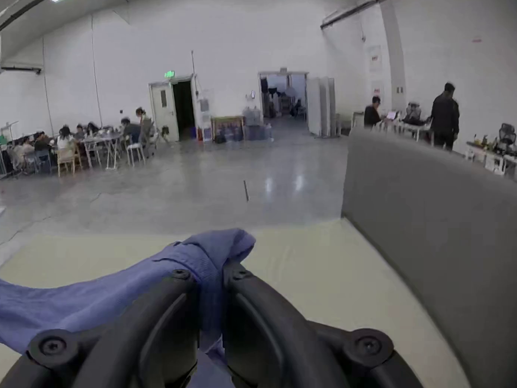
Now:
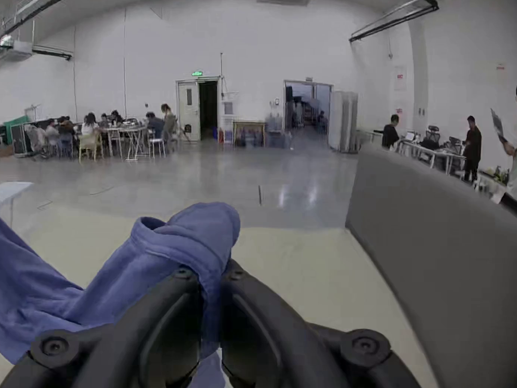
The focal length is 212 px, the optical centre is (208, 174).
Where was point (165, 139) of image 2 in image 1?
[143, 143]
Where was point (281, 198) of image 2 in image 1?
[268, 191]
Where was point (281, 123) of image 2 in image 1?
[260, 115]
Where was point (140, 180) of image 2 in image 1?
[121, 189]
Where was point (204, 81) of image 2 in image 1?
[177, 81]
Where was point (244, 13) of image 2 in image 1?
[212, 9]
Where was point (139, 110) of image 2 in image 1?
[113, 117]
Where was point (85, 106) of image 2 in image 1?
[60, 119]
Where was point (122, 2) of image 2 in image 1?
[88, 9]
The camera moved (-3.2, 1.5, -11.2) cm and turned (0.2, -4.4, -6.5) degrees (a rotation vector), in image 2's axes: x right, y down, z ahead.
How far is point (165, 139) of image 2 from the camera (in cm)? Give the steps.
Match in image 1: (143, 143)
Lens distortion: small
Corrected for the turn = (143, 143) rotated by (-0.2, 4.4, 6.5) degrees = (164, 138)
Parallax in x = 164 - 165 = -1 px, too small to triangulate
Depth by eye ≈ 525.3 cm
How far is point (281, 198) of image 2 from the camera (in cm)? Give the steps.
Match in image 1: (268, 191)
Lens distortion: small
Corrected for the turn = (268, 191) rotated by (-0.2, 4.4, 6.5) degrees = (284, 200)
Parallax in x = 284 - 281 = 3 px, too small to triangulate
Depth by eye ≈ 277.5 cm
